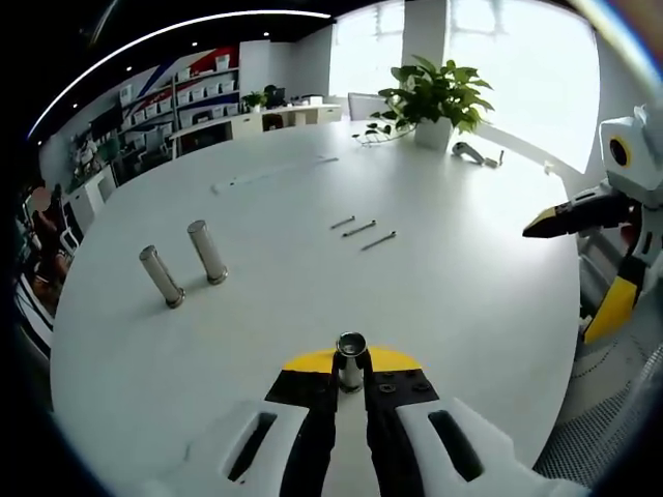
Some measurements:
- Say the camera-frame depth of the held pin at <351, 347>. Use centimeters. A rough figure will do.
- 10 cm
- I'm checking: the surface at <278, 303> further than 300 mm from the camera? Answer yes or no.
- no
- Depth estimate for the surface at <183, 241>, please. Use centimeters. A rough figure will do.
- 24 cm
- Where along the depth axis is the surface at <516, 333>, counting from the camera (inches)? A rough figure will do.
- 6 in
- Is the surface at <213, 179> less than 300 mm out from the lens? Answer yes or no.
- no
